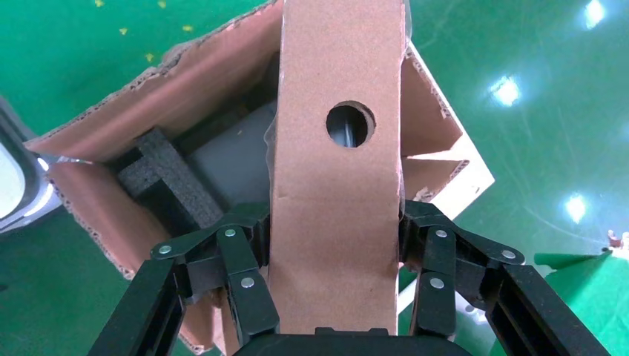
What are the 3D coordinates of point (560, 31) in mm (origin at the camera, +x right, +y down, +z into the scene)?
(565, -349, 743)

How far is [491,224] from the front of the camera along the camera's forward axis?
28.53 inches

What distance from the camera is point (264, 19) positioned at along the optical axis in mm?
392

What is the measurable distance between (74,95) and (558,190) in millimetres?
998

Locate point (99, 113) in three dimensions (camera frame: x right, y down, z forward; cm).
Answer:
(-22.3, -7.0, 32.9)

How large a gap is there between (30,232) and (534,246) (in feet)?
3.319

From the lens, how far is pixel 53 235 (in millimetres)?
530

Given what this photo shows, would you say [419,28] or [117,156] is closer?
[117,156]

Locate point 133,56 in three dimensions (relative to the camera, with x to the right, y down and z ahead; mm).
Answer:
(-300, -204, 524)

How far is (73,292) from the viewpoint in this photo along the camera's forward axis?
21.29 inches

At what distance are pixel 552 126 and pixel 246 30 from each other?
2.399 feet

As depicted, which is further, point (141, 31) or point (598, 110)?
point (598, 110)

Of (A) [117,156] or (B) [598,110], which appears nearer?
(A) [117,156]

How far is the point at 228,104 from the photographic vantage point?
568mm

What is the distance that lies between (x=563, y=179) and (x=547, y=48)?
30.6 cm

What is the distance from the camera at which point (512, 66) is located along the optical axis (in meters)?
0.713

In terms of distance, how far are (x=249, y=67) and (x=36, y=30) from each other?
1.063ft

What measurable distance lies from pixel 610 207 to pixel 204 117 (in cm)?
97.5

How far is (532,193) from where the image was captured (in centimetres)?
74.3

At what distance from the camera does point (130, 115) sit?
377 millimetres

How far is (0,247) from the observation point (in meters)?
0.513
